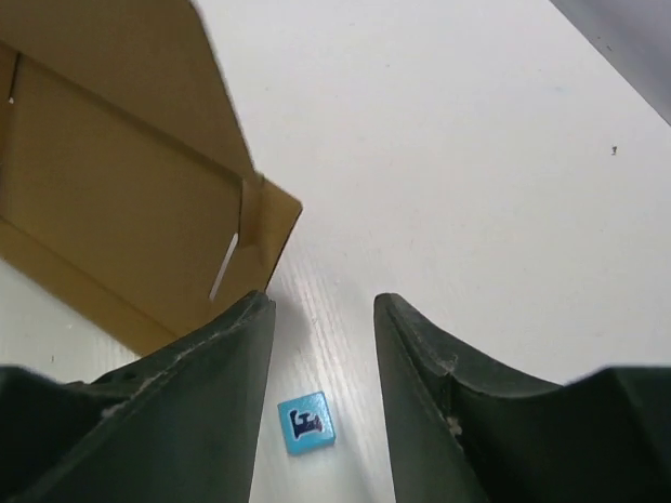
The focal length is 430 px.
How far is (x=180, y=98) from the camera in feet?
0.63

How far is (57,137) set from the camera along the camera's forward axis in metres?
0.27

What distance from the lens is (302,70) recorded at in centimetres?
42.2

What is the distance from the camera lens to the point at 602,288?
32.2 cm

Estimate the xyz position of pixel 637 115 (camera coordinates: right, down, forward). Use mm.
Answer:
(296, -133, 414)

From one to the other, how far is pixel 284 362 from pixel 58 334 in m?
0.15

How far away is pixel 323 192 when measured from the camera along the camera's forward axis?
13.84 inches

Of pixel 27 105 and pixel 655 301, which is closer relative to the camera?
pixel 27 105

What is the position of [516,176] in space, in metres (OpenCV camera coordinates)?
(0.157, -0.065, 0.369)

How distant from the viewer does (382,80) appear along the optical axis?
1.378ft

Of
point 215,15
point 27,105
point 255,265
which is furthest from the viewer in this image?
point 215,15

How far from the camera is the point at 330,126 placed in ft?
1.27

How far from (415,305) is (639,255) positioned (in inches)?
7.48

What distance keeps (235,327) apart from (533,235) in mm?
301

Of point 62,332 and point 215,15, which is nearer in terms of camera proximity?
point 62,332

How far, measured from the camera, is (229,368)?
3.67 inches

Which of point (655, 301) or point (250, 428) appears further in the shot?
point (655, 301)

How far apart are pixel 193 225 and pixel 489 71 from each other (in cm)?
34.7

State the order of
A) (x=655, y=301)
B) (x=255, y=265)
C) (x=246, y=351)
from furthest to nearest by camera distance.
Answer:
(x=655, y=301)
(x=255, y=265)
(x=246, y=351)

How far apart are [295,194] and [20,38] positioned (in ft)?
0.66

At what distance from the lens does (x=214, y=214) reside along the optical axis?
0.806ft

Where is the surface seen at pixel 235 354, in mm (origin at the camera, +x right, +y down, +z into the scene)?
(-23, 24, 99)

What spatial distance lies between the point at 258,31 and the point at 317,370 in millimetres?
361
